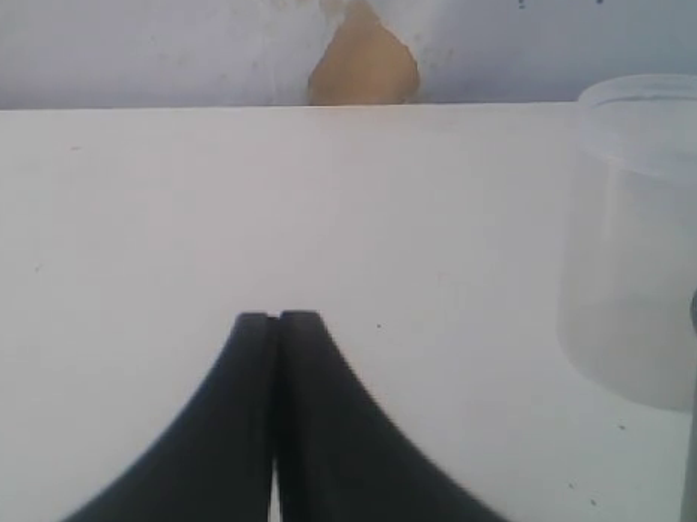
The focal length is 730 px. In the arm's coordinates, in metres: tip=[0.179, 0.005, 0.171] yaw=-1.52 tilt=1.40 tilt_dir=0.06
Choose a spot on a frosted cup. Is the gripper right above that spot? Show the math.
Frosted cup: pixel (657, 237)
Where the gripper would land: below the picture
Gap right in the picture ~ 0.165 m
Gap up in the picture ~ 0.179 m
Picture right, in the arm's axes = (cos(yaw), sin(yaw)) = (cos(-1.52), sin(-1.52)) = (0.051, -0.999)
Picture up, in the arm's axes = (-sin(yaw), cos(yaw)) = (0.999, 0.051)
Move = gap right * picture right + gap up * picture up = 0.165 * (0.051, -0.999) + 0.179 * (0.999, 0.051) = (0.187, -0.156) m
Target = tip + move = (0.179, 0.005) + (0.187, -0.156) = (0.366, -0.151) m
Distance to move = sqrt(0.187**2 + (-0.156)**2) = 0.244 m
Lined up (within 0.02 m)? 0.244 >= 0.02, so no
